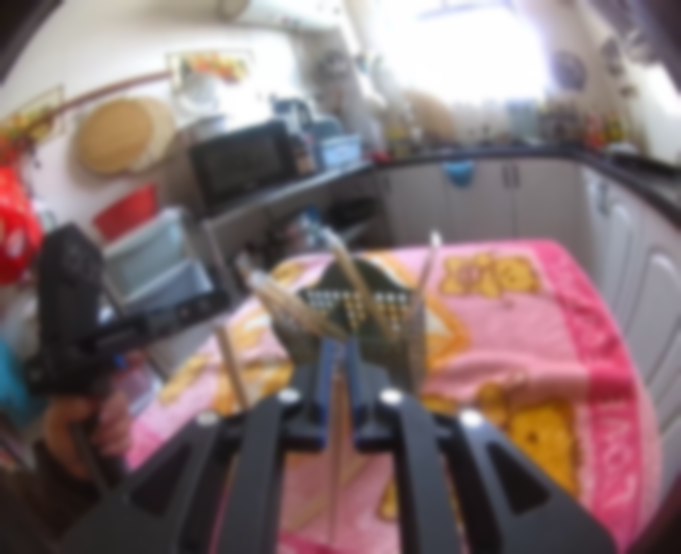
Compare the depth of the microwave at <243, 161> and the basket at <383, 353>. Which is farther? The microwave, by depth.
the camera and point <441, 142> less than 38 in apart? no
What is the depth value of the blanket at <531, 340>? That's 11 in.
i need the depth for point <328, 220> Close to 64 in.
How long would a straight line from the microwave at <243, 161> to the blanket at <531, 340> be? I'd say 38 in.
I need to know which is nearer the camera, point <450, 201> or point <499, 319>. That's point <499, 319>.
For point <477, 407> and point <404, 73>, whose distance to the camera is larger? Point <404, 73>, I'd say.
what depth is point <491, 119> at Around 54 in.
